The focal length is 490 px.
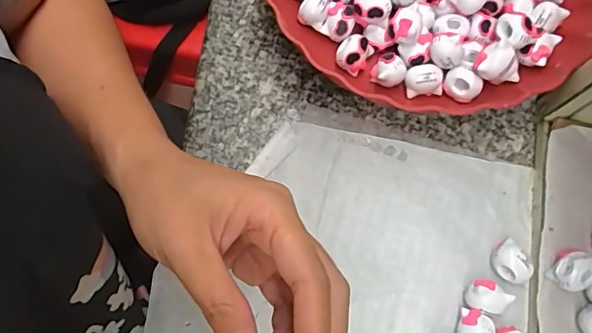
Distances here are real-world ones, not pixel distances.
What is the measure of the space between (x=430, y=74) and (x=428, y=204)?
9.0cm

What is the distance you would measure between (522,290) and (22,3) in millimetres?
354

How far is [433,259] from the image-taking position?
0.335 meters

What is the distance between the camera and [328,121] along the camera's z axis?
1.190 ft

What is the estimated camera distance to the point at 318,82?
14.65 inches

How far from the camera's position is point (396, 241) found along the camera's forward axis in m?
0.337

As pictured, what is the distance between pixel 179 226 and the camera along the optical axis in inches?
7.56

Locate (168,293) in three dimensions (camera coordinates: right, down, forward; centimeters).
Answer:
(-8.6, 8.6, 32.4)

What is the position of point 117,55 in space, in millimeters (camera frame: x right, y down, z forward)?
(-107, -67, 291)

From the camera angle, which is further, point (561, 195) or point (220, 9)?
point (220, 9)

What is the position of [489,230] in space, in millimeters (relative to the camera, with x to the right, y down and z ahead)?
(130, 43, 343)

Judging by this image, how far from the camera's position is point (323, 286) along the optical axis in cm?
17.8

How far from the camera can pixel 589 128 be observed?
33.5 centimetres

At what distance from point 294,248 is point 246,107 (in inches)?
7.84

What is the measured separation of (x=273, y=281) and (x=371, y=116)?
178 mm

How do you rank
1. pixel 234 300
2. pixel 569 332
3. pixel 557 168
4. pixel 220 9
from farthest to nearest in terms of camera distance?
pixel 220 9, pixel 557 168, pixel 569 332, pixel 234 300

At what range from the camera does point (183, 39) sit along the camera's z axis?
0.657 m

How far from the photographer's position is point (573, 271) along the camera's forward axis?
30.5cm

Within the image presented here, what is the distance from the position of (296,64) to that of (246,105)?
0.050 metres

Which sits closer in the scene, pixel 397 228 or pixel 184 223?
pixel 184 223

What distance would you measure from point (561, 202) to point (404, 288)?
0.379ft

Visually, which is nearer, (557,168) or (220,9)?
(557,168)

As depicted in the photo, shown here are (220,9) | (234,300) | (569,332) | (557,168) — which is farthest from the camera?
(220,9)
